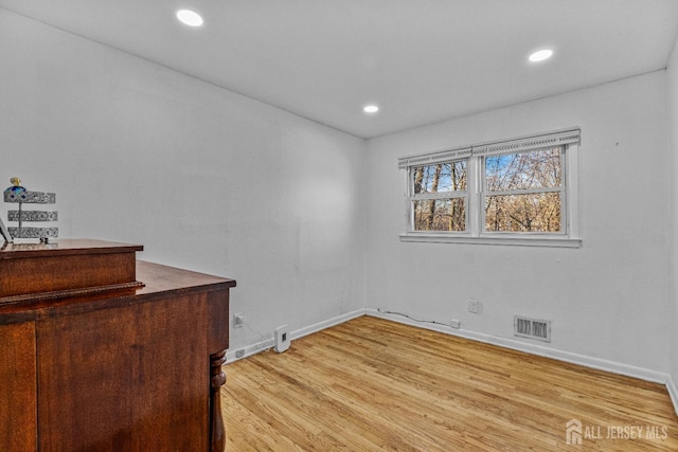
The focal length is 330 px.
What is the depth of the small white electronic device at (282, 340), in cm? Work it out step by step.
Edge pixels: (282, 325), (281, 352)
Real size: about 25.7 cm
Apparent size = sqrt((282 - 281)^2 + (352 - 325)^2) = 27 px
Distance = focal length * real size / apparent size = 330 * 25.7 / 27 = 314.1 cm
